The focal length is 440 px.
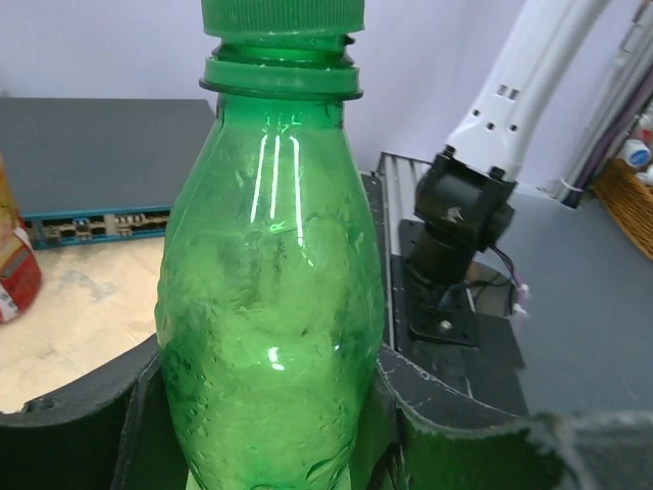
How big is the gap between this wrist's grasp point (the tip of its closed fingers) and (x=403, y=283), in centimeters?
35.3

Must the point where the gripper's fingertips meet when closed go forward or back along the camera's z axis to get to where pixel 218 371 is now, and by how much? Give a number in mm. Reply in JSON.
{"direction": "back", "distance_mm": 63}

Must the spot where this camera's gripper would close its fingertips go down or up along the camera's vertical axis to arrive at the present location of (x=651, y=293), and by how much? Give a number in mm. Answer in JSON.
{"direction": "down", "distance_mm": 36}

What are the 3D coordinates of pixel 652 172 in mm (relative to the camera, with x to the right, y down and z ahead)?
(474, -106, 673)

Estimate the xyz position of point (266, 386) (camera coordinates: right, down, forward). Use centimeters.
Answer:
(-1.2, 2.7, 8.4)

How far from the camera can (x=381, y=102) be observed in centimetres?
69.9

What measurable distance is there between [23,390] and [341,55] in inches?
14.10

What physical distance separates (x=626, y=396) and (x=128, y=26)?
0.784 m

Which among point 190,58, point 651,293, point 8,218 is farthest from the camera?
point 190,58

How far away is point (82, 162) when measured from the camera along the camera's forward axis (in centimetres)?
48.7

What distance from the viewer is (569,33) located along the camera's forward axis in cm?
34.9

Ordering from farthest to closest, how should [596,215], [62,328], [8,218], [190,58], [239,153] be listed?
[596,215]
[190,58]
[62,328]
[8,218]
[239,153]

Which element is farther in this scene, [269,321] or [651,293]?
[651,293]

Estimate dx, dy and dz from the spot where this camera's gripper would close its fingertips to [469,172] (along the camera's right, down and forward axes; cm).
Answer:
(14.6, -9.1, 25.9)

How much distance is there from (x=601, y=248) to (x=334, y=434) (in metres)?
0.665

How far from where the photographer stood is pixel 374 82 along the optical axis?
2.232 feet

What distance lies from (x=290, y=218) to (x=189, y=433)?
0.054 metres

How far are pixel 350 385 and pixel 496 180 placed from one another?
34.9 cm

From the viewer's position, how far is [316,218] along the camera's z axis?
0.081 meters

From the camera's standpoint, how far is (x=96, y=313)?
0.382 meters

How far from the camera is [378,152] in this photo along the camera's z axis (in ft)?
2.460

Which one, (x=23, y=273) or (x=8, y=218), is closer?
(x=8, y=218)

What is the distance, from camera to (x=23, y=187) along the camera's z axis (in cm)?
43.0

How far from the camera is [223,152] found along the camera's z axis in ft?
0.263

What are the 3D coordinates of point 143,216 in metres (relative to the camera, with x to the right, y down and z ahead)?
(-0.195, -0.030, 0.455)

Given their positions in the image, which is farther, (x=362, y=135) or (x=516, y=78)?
(x=362, y=135)

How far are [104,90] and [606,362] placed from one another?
0.793 meters
